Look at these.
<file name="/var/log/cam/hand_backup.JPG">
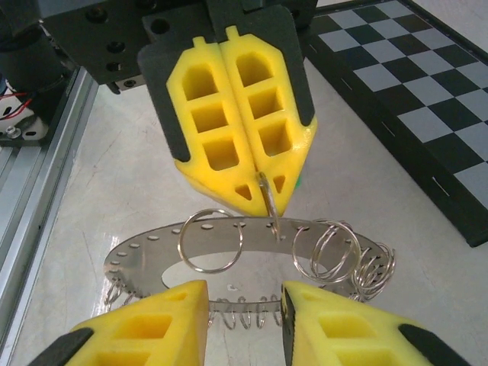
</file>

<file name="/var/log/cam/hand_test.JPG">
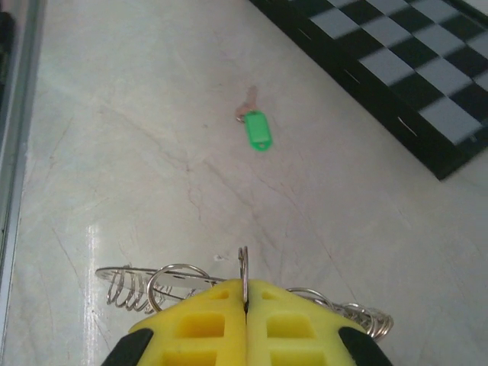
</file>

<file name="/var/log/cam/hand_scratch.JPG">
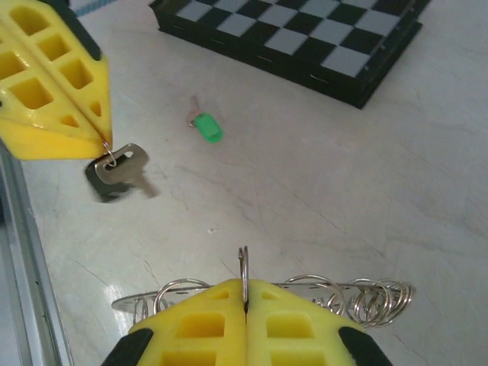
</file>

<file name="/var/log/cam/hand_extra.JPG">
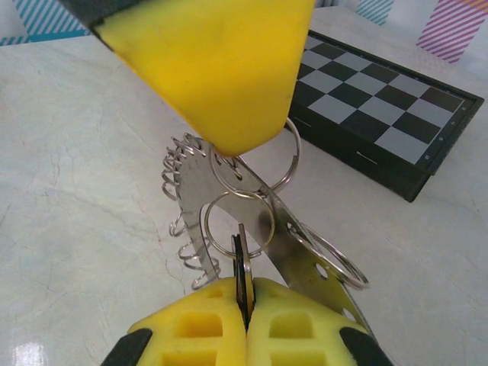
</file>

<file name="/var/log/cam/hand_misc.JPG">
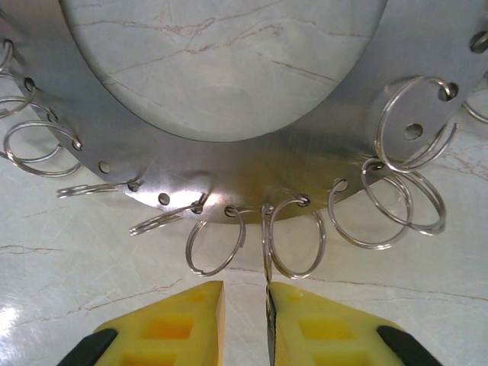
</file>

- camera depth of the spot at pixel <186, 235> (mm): 107
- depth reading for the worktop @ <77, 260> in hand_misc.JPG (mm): 123
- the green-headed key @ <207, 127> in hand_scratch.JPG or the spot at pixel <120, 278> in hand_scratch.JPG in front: spot at pixel <120, 278> in hand_scratch.JPG
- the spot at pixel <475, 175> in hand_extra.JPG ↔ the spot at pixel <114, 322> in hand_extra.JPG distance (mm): 382
